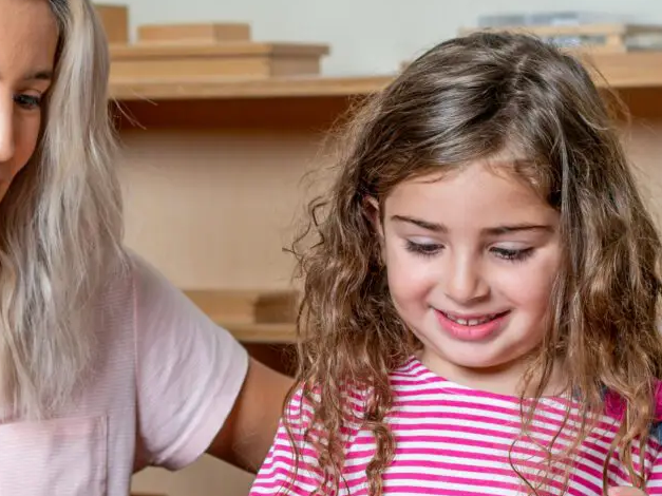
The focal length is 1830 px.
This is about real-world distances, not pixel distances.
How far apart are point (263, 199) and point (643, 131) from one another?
653mm

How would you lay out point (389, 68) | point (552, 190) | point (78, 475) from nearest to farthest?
1. point (552, 190)
2. point (78, 475)
3. point (389, 68)

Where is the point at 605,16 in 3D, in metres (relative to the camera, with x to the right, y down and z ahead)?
(0.40, -0.34, 2.70)

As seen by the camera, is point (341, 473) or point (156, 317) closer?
point (341, 473)

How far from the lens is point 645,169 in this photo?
2.67 metres

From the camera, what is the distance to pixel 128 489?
1863mm

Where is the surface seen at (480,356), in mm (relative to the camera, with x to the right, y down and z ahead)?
(123, 89, 1506)

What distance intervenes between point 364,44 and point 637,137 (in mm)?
473

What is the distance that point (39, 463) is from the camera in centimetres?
175

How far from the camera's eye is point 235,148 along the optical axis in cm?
306

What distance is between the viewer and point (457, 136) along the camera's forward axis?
1495 mm

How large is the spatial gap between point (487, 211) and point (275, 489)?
32cm

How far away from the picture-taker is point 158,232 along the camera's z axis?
10.2 feet

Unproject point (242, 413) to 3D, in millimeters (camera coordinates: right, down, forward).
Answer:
(-94, 176, 1937)

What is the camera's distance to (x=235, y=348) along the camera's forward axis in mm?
1959

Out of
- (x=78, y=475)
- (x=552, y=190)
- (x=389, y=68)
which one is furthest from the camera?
(x=389, y=68)

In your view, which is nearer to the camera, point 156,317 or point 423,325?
point 423,325

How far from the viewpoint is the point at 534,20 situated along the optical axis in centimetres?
260

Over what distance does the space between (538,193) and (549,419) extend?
19cm

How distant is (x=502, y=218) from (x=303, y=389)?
10.5 inches

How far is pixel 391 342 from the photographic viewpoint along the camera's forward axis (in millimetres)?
1628

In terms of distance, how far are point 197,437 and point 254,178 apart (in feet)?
3.92

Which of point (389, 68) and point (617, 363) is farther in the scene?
point (389, 68)
